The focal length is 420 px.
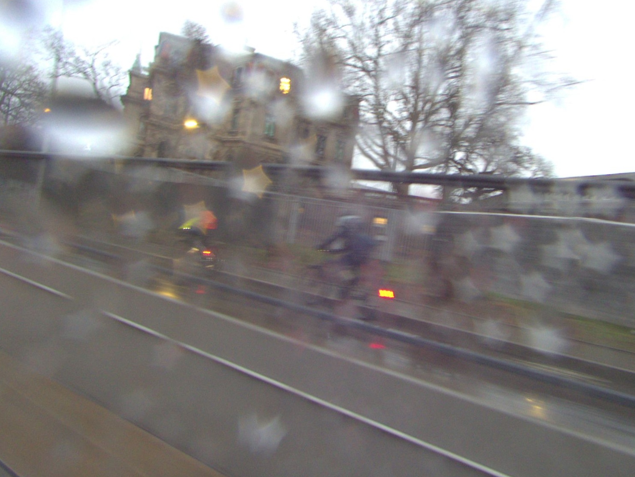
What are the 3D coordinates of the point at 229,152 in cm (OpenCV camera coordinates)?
(-1027, -975, 5192)

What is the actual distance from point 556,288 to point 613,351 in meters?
2.29

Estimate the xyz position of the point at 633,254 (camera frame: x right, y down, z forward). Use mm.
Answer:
(6604, 313, 8340)

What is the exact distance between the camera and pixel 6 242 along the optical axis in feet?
16.2

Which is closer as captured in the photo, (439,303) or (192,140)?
(439,303)

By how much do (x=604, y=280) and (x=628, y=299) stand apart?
0.57 m

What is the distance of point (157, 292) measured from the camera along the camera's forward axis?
3.37 meters

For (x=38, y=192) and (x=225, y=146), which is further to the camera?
(x=225, y=146)

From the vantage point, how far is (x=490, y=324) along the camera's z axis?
325 inches

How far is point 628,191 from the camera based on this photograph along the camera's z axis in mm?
31223

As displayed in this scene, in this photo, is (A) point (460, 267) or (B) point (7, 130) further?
(B) point (7, 130)

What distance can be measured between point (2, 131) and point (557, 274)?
2631 cm

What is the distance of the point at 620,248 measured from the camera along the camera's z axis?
8459 millimetres

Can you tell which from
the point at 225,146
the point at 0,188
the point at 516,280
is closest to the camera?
the point at 0,188

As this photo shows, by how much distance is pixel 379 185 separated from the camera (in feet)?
79.0

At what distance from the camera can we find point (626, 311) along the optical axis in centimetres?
830

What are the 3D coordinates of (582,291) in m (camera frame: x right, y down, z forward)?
(5.83, 1.12, 8.84)

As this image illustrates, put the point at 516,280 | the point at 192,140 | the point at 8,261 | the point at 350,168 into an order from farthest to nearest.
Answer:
the point at 350,168
the point at 192,140
the point at 516,280
the point at 8,261

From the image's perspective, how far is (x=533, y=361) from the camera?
6243 millimetres

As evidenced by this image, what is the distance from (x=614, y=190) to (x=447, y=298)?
31.1 meters

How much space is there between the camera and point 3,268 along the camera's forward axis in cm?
482

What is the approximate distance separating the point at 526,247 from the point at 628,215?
26943mm

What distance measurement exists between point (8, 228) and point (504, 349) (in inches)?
272
